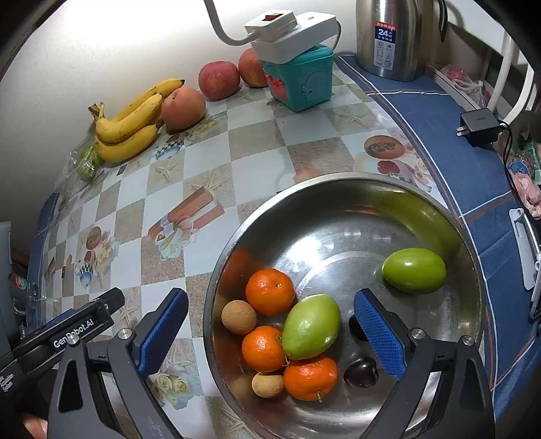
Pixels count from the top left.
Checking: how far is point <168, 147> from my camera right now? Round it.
Around 28 centimeters.
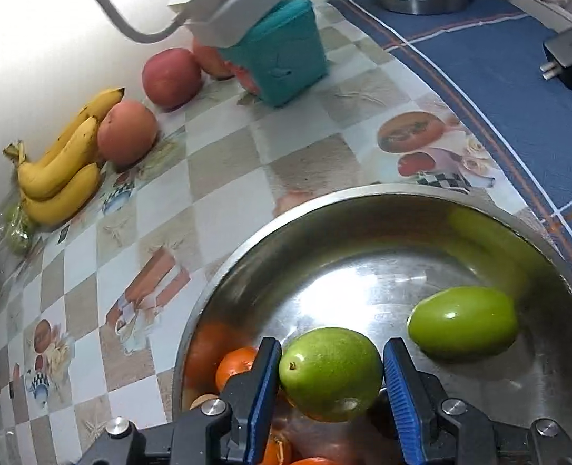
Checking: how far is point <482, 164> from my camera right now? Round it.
Around 19 centimeters.
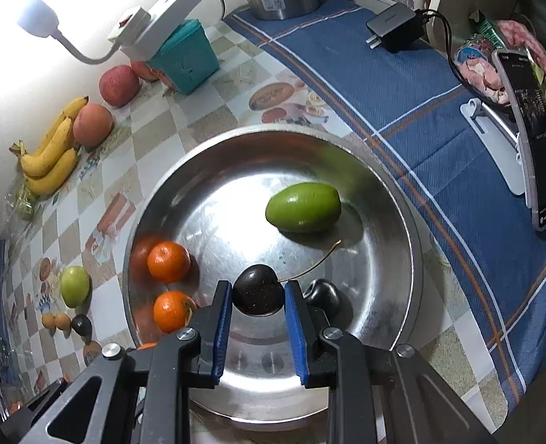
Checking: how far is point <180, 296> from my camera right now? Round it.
Around 18 centimeters.
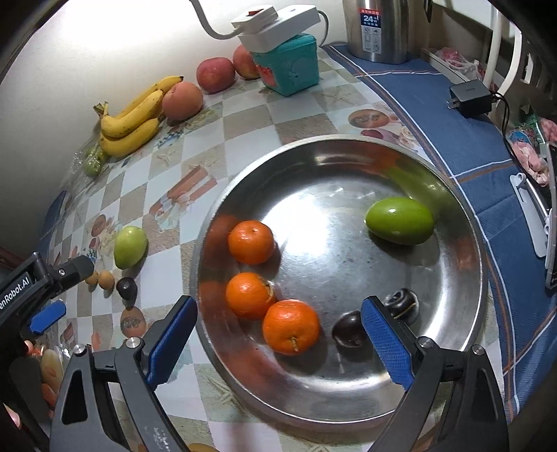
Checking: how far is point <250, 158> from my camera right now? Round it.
Around 23 centimeters.
